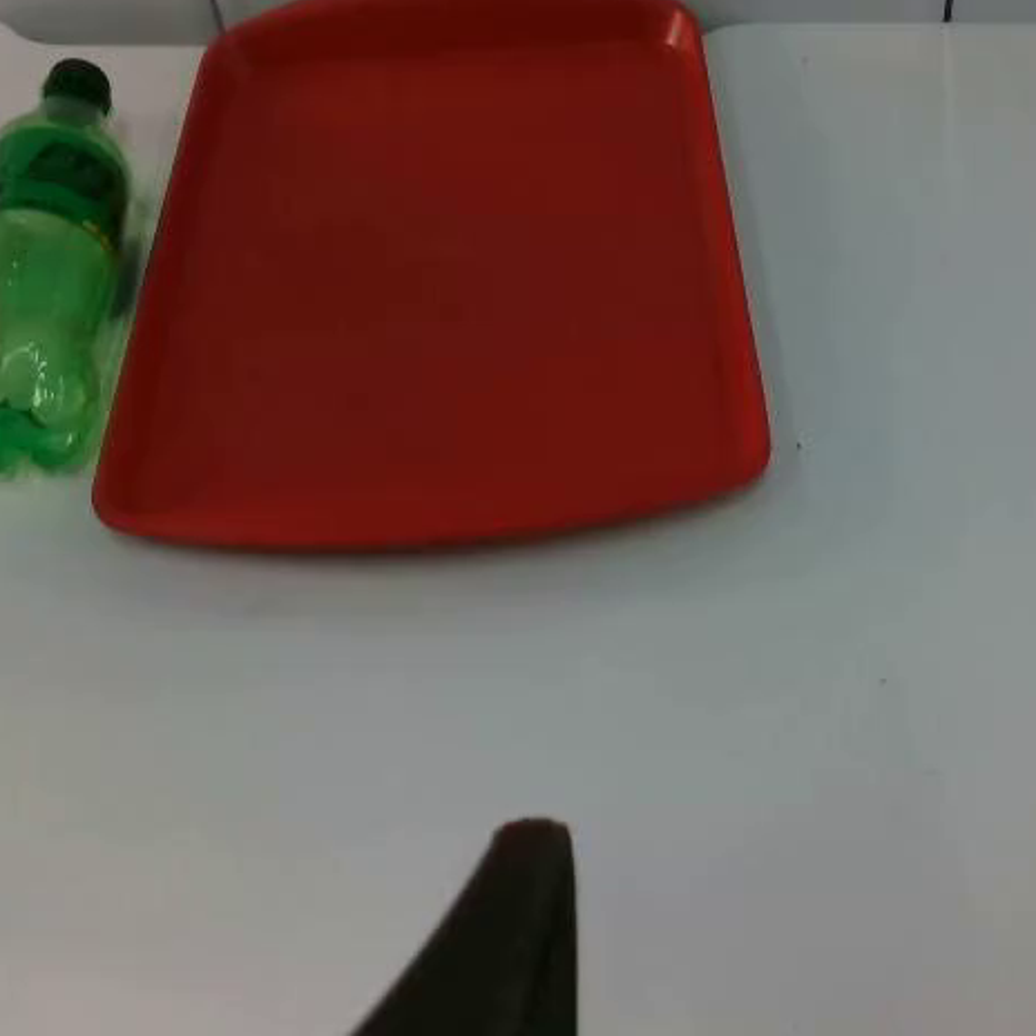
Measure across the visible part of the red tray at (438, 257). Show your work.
Physical size ~ 25.5 cm
Edges: (145, 280), (735, 236)
Apparent size = sqrt((735 - 145)**2 + (280 - 236)**2) = 592 px
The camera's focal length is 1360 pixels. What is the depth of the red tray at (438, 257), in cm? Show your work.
Distance = focal length * physical size / apparent size = 1360 * 25.5 / 592 = 58.6 cm
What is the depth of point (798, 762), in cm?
43.8
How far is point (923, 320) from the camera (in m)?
0.57
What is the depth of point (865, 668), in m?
0.46
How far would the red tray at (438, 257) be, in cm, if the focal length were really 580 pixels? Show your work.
Distance = focal length * physical size / apparent size = 580 * 25.5 / 592 = 25.0 cm
